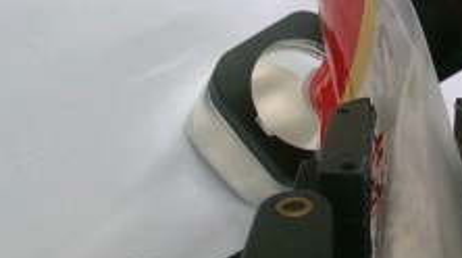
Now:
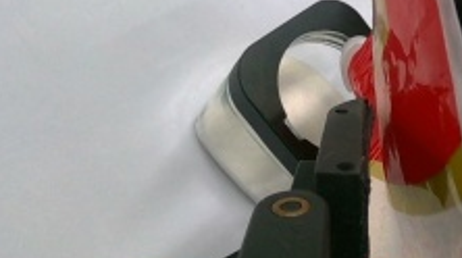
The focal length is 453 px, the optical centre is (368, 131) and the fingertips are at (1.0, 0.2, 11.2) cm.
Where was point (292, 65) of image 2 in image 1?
[274, 70]
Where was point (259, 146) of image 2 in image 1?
[237, 143]
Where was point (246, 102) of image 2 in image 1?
[222, 103]
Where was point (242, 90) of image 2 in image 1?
[219, 92]
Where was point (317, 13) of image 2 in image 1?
[290, 23]
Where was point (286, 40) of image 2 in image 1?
[259, 48]
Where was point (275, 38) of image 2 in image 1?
[250, 46]
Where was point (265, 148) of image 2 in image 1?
[242, 145]
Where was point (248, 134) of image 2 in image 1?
[227, 132]
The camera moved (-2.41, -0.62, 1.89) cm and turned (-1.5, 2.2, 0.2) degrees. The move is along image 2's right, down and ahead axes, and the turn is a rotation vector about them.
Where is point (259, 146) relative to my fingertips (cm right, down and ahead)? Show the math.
In image 1: (237, 143)
Lens distortion: small
With the camera's turn undone = (237, 143) rotated by (1.5, -2.2, -0.2) degrees = (218, 132)
Parallax in x = 218 - 259 = -41 px
Pixels from centre = 218 - 368 = -150 px
Depth = (focal length * move right - pixels from centre * move ahead) / parallax = (453 * (-2.41) - (-150) * 1.89) / (-41) = (-1091.73 - (-283.5)) / (-41) = -808.23 / (-41) = 19.7 cm
Right of the camera = (x - centre x) * depth / focal length = (259 - 368) * 19.7 / 453 = -4.7 cm
Down from the camera = (y - centre y) * depth / focal length = (146 - 131) * 19.7 / 453 = 0.7 cm
From the fingertips = (right, down, depth) - fingertips = (-4.7, 0.7, 19.7) - (1.0, 0.2, 11.2) = (-5.7, 0.5, 8.5) cm
Between the fingers? no
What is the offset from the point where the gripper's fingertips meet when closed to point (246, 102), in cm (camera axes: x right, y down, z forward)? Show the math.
In image 1: (222, 103)
Lens distortion: small
With the camera's turn undone = (222, 103) rotated by (1.5, -2.2, -0.2) degrees = (202, 91)
Parallax in x = 202 - 246 = -44 px
Pixels from centre = 202 - 368 = -166 px
Depth = (focal length * move right - pixels from centre * move ahead) / parallax = (453 * (-2.41) - (-166) * 1.89) / (-44) = (-1091.73 - (-313.74)) / (-44) = -777.99 / (-44) = 17.7 cm
Right of the camera = (x - centre x) * depth / focal length = (246 - 368) * 17.7 / 453 = -4.8 cm
Down from the camera = (y - centre y) * depth / focal length = (102 - 131) * 17.7 / 453 = -1.1 cm
From the fingertips = (right, down, depth) - fingertips = (-4.8, -1.1, 17.7) - (1.0, 0.2, 11.2) = (-5.8, -1.3, 6.5) cm
Between the fingers? no
